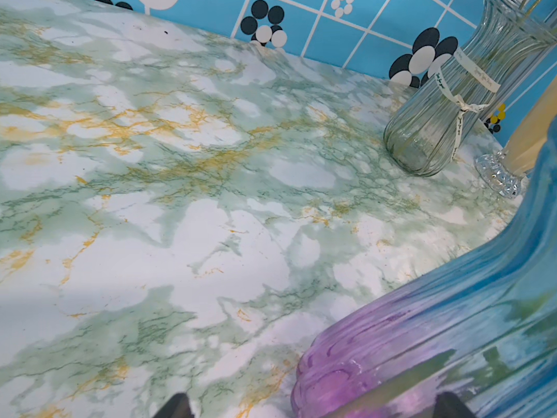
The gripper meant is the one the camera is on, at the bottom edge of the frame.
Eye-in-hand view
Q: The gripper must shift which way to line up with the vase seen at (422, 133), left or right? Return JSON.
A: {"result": "right"}
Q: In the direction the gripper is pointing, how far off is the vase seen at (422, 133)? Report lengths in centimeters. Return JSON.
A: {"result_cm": 40.2}
